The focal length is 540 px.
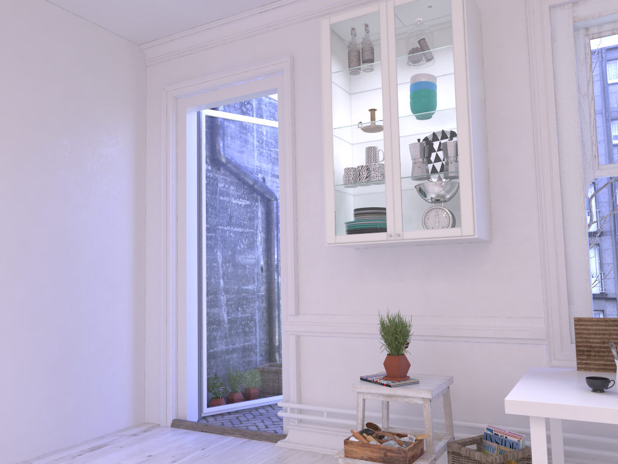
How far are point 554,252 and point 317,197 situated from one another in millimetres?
1443

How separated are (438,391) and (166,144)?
8.94 ft

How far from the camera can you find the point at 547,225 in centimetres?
278

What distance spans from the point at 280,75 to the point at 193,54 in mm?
800

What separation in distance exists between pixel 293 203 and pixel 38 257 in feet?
5.40

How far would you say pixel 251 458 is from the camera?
10.4 feet

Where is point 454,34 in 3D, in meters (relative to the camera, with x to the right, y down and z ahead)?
(0.73, -0.99, 2.69)

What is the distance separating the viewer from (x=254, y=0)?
3607 millimetres

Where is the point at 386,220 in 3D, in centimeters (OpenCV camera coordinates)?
(41, -6, 280)

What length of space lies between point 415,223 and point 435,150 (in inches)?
15.1

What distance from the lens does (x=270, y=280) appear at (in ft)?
15.0

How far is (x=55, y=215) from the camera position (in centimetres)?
351

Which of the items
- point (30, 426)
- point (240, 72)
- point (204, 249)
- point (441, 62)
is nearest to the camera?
point (441, 62)

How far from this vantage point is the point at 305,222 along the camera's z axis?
11.5 ft

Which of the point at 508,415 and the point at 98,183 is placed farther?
the point at 98,183

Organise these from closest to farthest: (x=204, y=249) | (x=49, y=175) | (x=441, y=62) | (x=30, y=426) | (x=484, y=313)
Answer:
(x=441, y=62) < (x=484, y=313) < (x=30, y=426) < (x=49, y=175) < (x=204, y=249)

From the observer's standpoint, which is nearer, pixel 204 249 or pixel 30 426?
pixel 30 426

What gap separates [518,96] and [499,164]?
1.22 feet

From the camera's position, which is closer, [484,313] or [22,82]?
[484,313]

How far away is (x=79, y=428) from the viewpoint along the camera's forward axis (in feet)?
11.7

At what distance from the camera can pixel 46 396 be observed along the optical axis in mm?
3376

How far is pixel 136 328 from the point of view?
4044 mm

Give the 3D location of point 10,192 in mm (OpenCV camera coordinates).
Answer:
(-1813, -240, 3251)
